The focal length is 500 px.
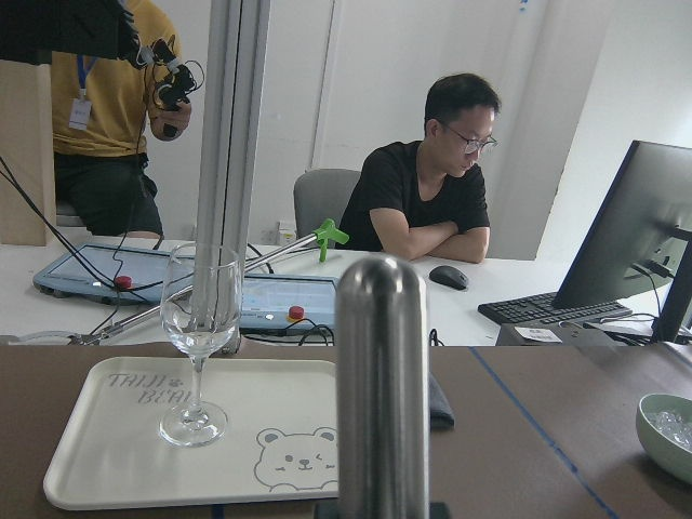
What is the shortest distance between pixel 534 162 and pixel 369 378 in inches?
96.82

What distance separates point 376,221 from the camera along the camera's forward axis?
4.778ft

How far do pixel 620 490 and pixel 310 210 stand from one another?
52.97 inches

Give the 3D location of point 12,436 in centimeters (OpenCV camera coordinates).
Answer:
(-32.4, 16.9, 48.5)

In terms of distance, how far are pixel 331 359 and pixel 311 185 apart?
1.132 metres

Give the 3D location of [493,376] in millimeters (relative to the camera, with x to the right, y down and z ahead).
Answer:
(214, 167, 732)

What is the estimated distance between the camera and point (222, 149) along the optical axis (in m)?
0.569

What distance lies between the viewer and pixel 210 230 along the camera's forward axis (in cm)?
60.5

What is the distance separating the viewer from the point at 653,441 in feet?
1.901

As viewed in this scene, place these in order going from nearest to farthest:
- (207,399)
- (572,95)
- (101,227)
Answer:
(207,399) < (101,227) < (572,95)

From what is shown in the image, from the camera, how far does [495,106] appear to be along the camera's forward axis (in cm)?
139.0

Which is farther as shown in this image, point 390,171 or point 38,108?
point 390,171

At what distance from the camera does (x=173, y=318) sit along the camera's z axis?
0.468 metres

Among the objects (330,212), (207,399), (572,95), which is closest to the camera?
(207,399)

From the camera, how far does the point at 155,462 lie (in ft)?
1.584

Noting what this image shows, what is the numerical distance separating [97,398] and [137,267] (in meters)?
0.559

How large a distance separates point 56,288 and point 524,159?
2.066 m

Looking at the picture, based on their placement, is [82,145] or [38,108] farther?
[82,145]

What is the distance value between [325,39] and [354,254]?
1.407 m

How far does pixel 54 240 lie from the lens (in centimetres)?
120.3

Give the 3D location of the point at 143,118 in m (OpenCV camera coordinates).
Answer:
(-0.674, -0.478, 1.668)

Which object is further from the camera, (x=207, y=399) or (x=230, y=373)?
(x=230, y=373)

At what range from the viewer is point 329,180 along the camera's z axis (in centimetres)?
183.3
